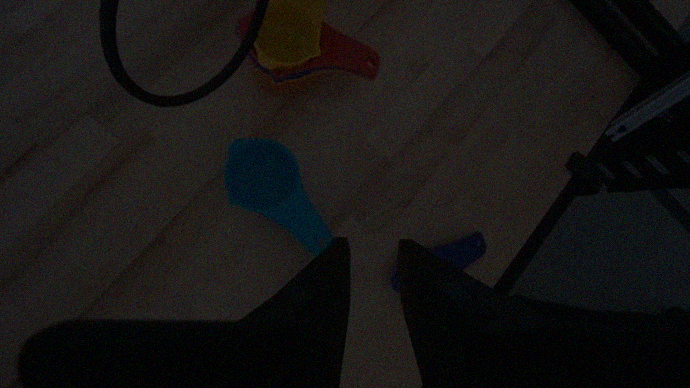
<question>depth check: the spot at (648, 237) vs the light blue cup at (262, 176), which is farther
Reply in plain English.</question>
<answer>The spot at (648, 237), it's more distant.</answer>
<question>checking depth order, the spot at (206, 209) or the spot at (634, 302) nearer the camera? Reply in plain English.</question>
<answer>The spot at (206, 209) is nearer the lens.</answer>
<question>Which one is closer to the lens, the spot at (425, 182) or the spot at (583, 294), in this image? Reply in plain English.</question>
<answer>The spot at (425, 182) is closer to the camera.</answer>
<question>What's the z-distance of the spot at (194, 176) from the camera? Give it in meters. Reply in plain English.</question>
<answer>Close to 0.371 m.</answer>
